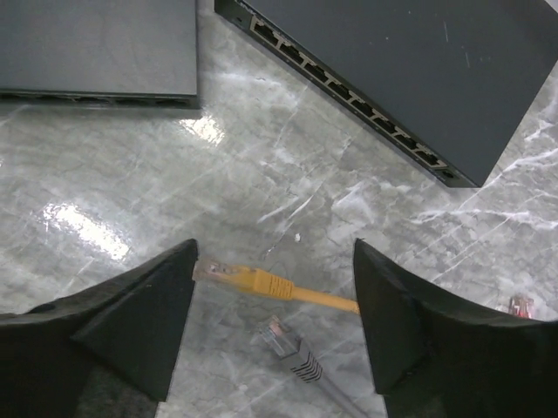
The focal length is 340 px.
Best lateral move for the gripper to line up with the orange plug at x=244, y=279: left.
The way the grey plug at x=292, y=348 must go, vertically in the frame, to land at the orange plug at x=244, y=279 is up.
